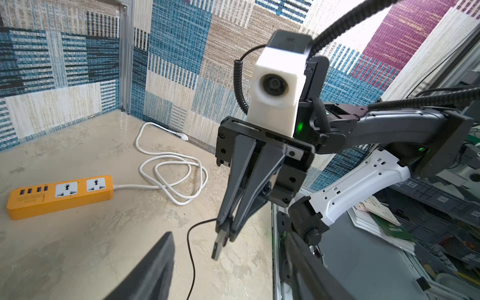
### gripper has to go left to reach the orange power strip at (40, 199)?
Yep.

### How far must I push the gripper forward so the fingertips line up with the orange power strip? Tell me briefly.
7.3 inches.

